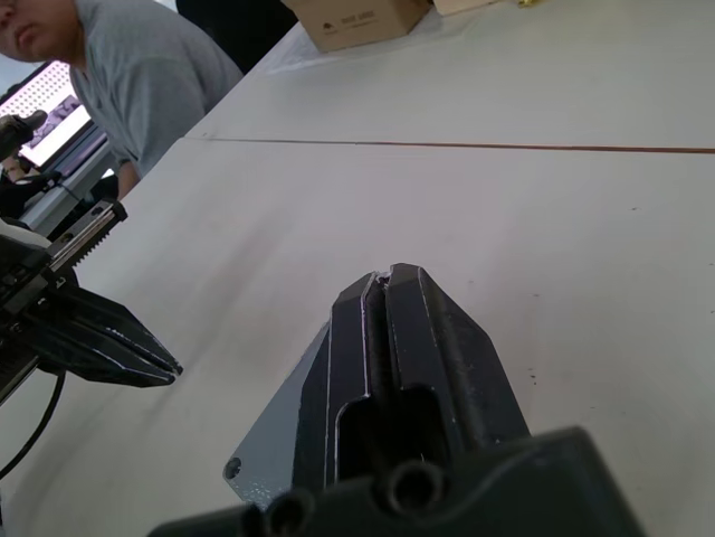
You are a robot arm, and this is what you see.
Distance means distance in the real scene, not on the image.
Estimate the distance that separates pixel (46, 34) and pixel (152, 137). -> 0.266 m
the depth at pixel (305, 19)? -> 0.501 m
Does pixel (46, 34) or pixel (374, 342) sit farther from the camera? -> pixel (46, 34)
